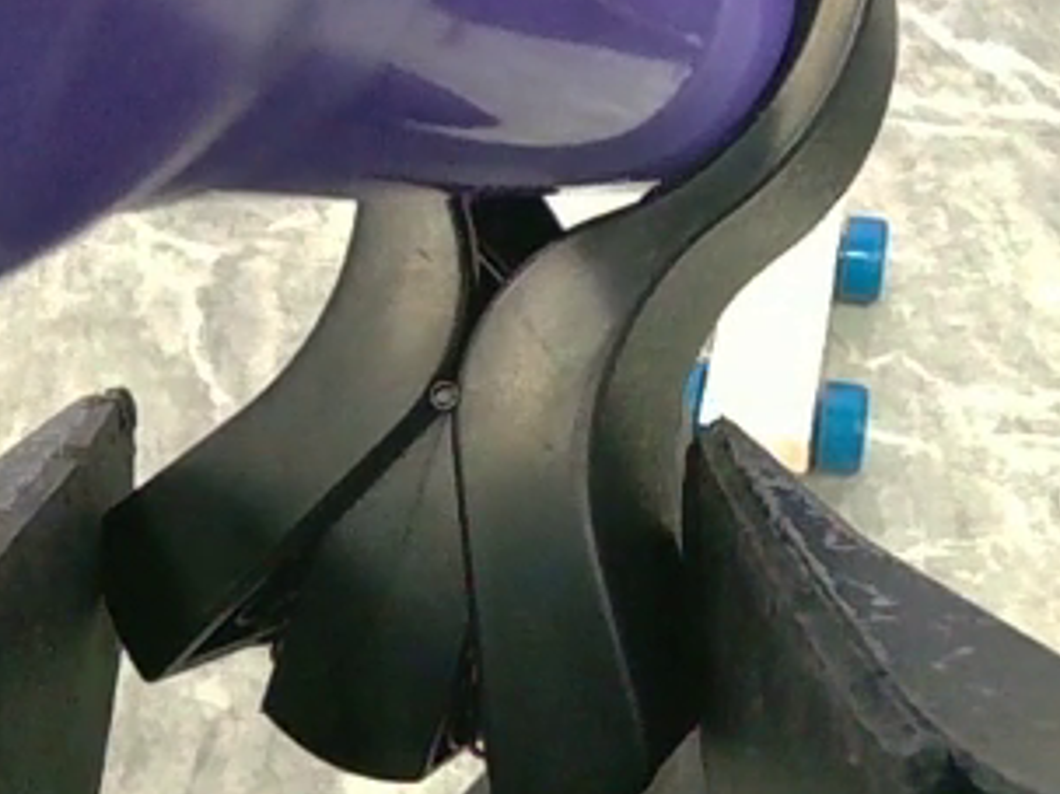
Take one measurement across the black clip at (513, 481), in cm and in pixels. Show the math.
Actual size ~ 8.5 cm
Opposite edges: (305, 743), (894, 5)
Size in the image = sqrt((894 - 305)**2 + (743 - 5)**2) = 944 px
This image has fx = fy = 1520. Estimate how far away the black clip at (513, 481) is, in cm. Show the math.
Distance from the camera = focal length * actual size / size in the image = 1520 * 8.5 / 944 = 13.7 cm
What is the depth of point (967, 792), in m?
0.064
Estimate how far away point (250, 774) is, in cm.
42.3
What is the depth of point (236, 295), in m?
0.531
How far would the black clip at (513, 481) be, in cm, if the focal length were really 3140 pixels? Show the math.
Distance from the camera = focal length * actual size / size in the image = 3140 * 8.5 / 944 = 28.3 cm
